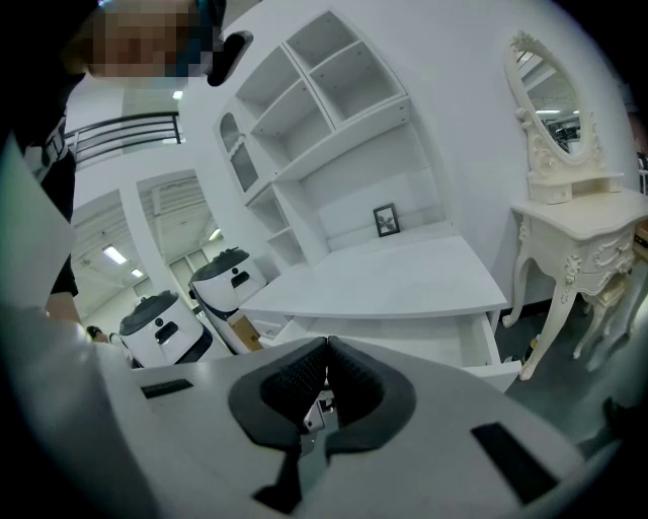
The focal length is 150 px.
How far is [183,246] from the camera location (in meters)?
3.90

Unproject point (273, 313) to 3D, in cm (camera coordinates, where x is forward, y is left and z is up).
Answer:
(58.4, 20.8, -21.4)

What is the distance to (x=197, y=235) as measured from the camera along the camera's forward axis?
12.928 ft

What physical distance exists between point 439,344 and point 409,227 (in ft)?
1.99

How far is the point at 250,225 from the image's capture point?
4.492 feet

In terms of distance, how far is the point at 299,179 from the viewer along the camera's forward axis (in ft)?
3.00

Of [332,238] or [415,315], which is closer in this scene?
[415,315]

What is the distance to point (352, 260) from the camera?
725 mm

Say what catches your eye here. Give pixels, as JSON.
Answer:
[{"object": "ornate white dressing table", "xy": [571, 232]}]

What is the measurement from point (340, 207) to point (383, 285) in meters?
0.62

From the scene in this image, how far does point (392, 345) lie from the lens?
0.38 m

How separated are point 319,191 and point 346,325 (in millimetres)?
783

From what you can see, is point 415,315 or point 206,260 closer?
point 415,315

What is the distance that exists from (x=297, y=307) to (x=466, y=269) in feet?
1.72

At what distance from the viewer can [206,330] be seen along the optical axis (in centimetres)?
98.8

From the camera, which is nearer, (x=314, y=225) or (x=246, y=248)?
(x=314, y=225)

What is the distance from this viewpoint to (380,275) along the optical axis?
1.604ft

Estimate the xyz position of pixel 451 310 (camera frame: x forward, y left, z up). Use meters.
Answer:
(0.240, -0.244, -0.097)
